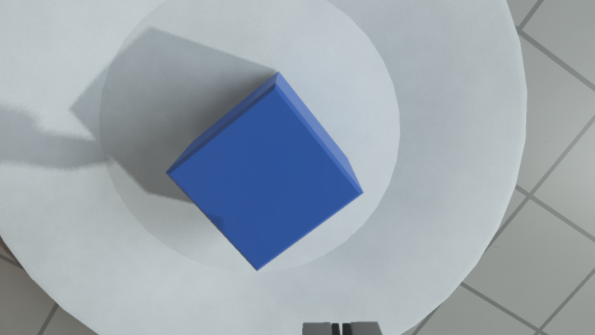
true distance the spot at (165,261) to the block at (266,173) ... 9.3cm
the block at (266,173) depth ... 16.0cm
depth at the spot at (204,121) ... 20.5cm
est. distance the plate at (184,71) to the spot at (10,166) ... 8.6cm
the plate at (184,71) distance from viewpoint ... 19.9cm
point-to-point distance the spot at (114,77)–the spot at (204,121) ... 4.2cm
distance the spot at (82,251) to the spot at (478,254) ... 18.4cm
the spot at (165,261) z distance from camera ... 22.2cm
